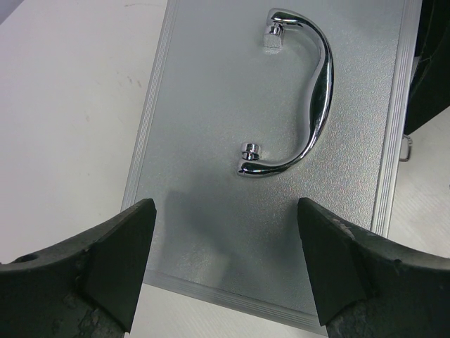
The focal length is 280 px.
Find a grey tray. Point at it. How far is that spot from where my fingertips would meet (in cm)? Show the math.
Where the fingertips would meet: at (224, 204), depth ≈ 14.9 cm
Grey tray: at (227, 246), depth ≈ 15.6 cm
Ahead = object depth − fingertip depth = 15.6 − 14.9 = 0.7 cm
Right of the fingertips ≈ 0.1 cm
Down from the fingertips ≈ 2.5 cm
Total distance = √(ahead² + right² + down²) = √(0.7² + 0.1² + 2.5²) = 2.6 cm
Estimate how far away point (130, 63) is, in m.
0.37
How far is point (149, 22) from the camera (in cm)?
37.4
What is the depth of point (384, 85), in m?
0.15
